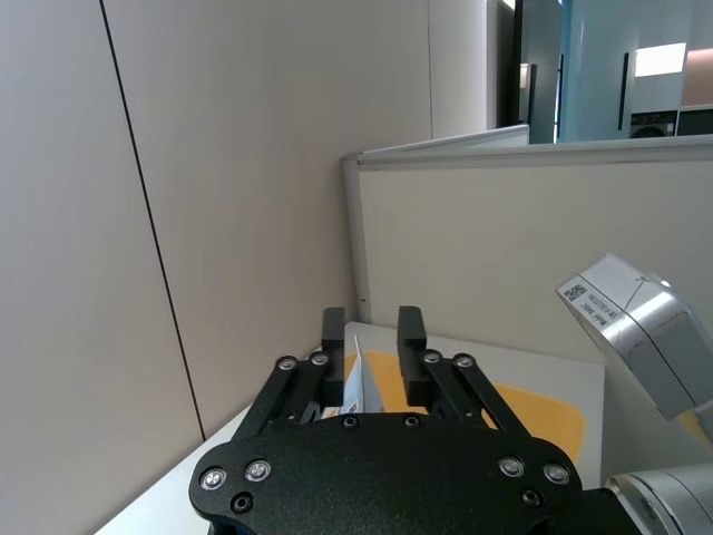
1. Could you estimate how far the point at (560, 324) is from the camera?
Maybe 0.778 metres.
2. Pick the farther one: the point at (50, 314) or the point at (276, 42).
It's the point at (276, 42).
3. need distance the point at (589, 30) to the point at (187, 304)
approx 3.062 metres
